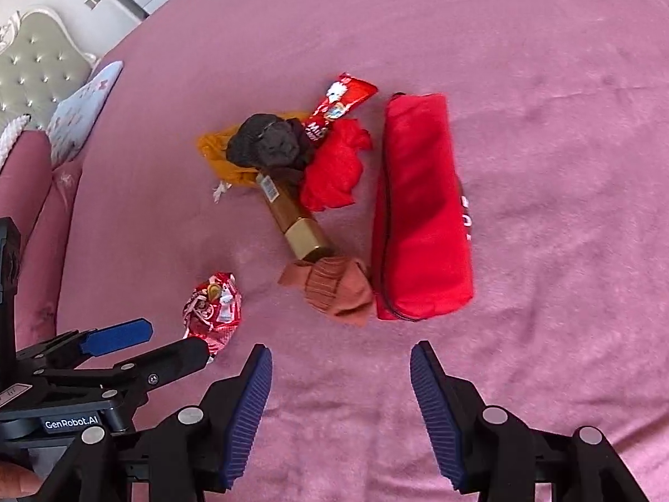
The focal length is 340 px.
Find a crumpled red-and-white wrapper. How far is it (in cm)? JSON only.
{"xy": [214, 306], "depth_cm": 31.3}
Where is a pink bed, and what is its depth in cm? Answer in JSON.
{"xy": [589, 170], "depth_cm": 22.6}
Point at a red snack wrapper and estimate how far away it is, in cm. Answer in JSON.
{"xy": [340, 106], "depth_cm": 34.5}
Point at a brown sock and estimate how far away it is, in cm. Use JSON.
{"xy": [333, 290], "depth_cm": 26.0}
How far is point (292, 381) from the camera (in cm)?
29.3
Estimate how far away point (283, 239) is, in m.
0.352
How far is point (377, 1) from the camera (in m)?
0.415
